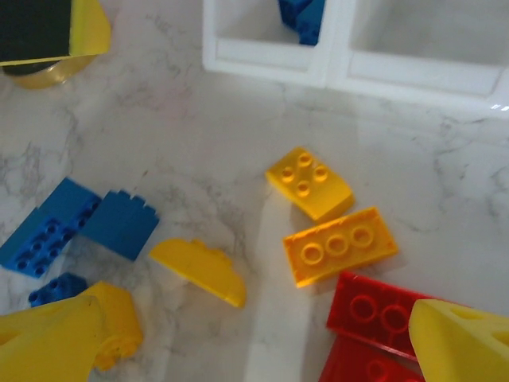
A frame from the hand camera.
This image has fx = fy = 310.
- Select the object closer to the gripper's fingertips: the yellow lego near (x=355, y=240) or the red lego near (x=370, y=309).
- the red lego
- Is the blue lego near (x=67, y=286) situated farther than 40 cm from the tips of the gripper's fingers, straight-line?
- no
